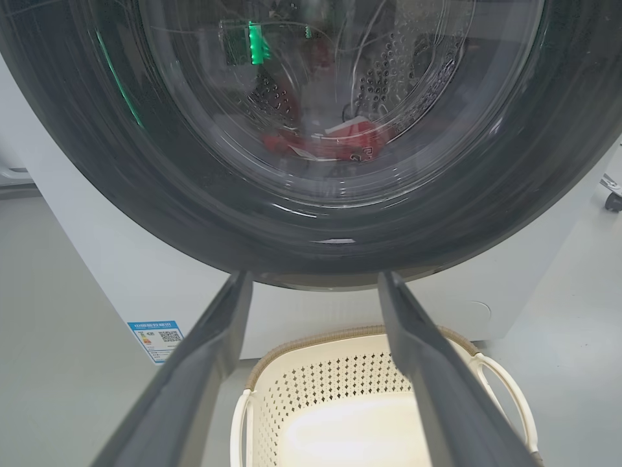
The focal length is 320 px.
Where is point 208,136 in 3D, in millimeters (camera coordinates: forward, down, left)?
(307, -92, 97)

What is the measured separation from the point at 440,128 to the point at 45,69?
12.79 inches

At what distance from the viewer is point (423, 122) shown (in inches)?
12.58

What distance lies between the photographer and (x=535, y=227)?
1.134 ft

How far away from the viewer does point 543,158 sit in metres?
0.263

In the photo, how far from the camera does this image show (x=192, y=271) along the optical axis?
37.5 cm

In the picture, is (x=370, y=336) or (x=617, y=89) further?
(x=370, y=336)

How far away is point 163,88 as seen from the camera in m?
0.271

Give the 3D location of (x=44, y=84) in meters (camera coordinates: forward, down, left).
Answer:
(0.222, -0.104, 0.187)

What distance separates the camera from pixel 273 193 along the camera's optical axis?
33.3 cm

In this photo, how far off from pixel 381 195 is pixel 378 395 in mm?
277

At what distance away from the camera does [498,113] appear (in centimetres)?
27.8

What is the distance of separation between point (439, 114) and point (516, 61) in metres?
0.075

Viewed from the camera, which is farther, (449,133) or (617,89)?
(449,133)

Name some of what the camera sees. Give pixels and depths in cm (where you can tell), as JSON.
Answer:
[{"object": "caster wheel", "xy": [617, 200], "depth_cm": 82.3}, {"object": "washing machine door", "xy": [101, 161]}, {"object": "basket", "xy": [321, 382]}]

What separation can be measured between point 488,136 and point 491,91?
0.039 metres

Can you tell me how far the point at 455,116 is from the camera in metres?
0.303
